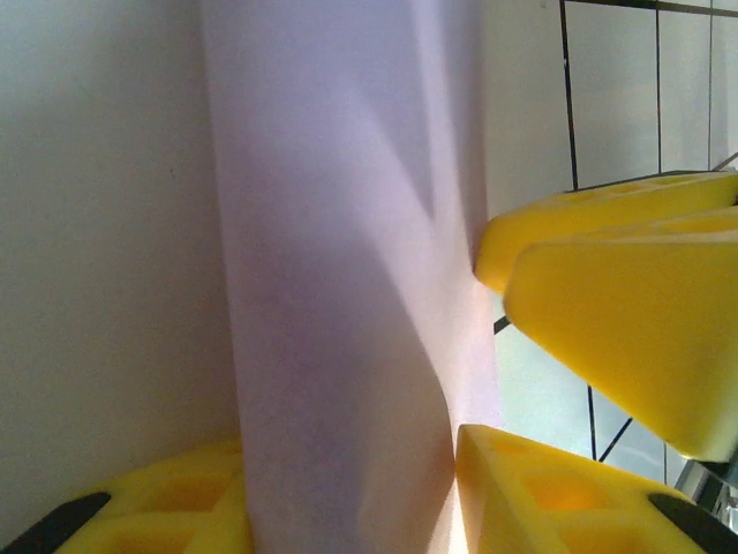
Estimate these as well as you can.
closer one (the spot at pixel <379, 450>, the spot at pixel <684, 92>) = the spot at pixel <379, 450>
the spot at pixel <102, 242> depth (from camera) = 71 millimetres
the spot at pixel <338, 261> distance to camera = 81 millimetres
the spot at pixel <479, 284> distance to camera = 132 millimetres
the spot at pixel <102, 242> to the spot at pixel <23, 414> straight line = 28 millimetres
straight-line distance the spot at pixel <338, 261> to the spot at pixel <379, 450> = 35 millimetres
